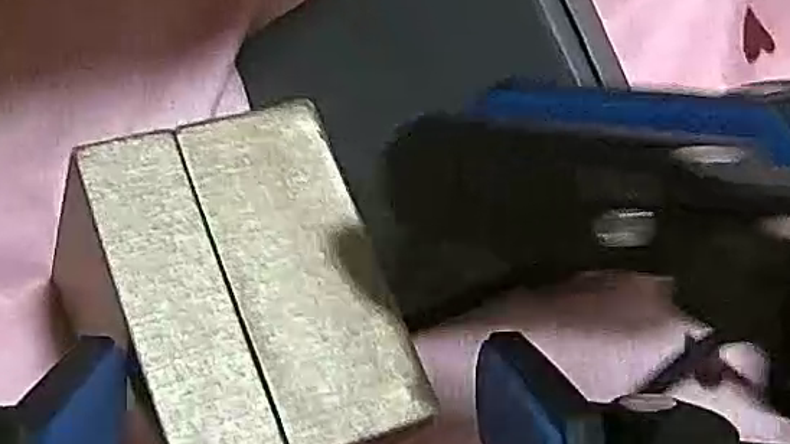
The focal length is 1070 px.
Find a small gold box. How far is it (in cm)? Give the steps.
Position in the image: (218, 250)
Opposite edges: (122, 343), (372, 259)
Size in the image = √((372 - 122)² + (343 - 259)²) = 264 px
True size ≈ 3.8 cm
Depth = focal length × true size / size in the image = 1070 × 3.8 / 264 = 15.4 cm
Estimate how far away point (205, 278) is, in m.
0.148
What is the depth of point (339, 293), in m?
0.151
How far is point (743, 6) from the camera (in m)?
0.296
